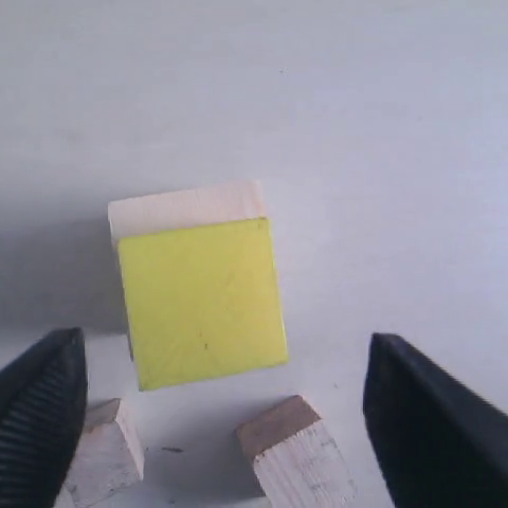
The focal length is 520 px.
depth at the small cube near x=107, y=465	29.3 cm
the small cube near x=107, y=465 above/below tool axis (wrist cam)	down 15.4 cm
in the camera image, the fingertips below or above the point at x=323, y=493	above
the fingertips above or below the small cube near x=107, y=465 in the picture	above
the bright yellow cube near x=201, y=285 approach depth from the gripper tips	8.2 cm
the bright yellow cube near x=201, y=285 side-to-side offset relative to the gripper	left 1.1 cm
